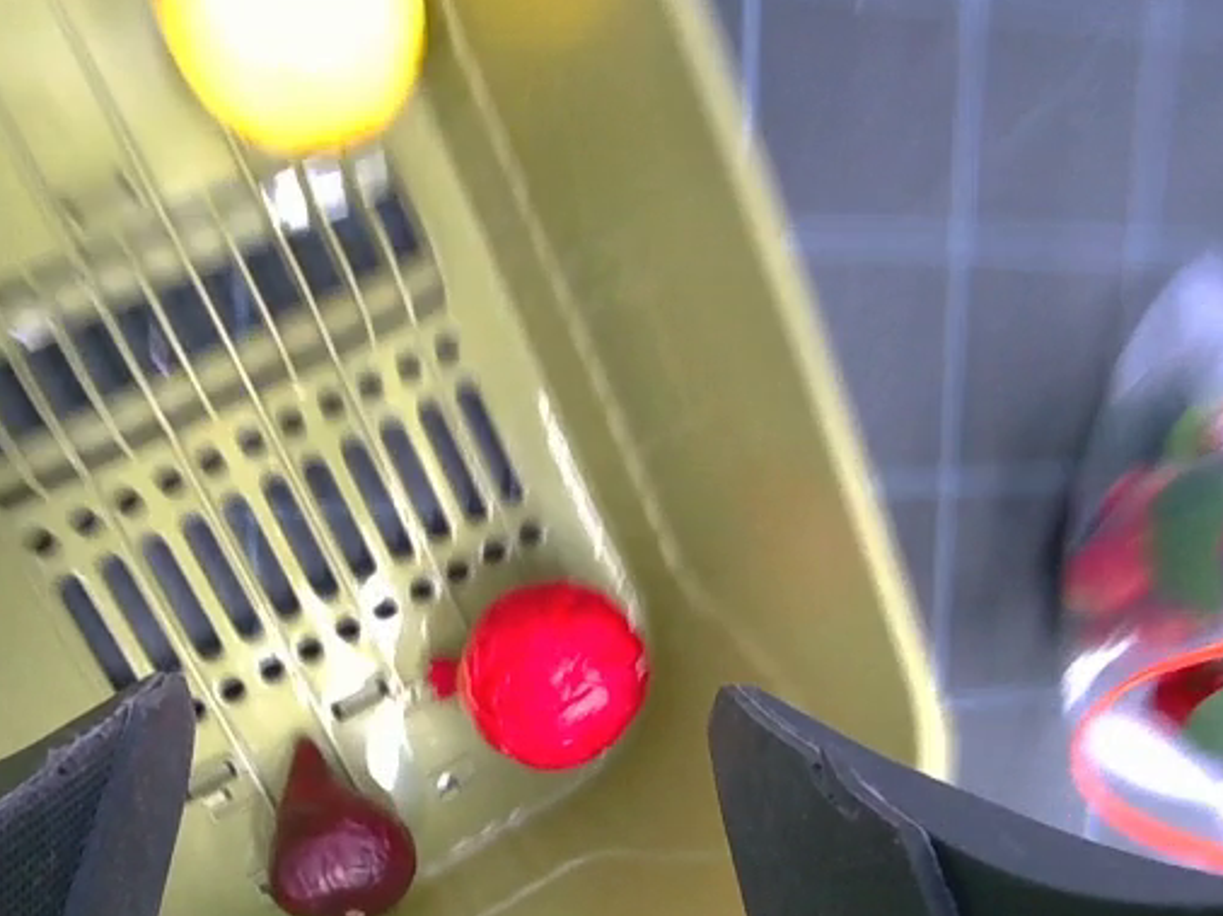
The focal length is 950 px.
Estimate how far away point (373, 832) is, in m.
0.320
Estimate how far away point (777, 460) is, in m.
0.253
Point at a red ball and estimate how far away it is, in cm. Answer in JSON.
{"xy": [545, 670], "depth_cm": 31.5}
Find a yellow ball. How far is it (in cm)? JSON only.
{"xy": [291, 56], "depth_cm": 26.8}
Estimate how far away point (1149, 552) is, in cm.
41.4
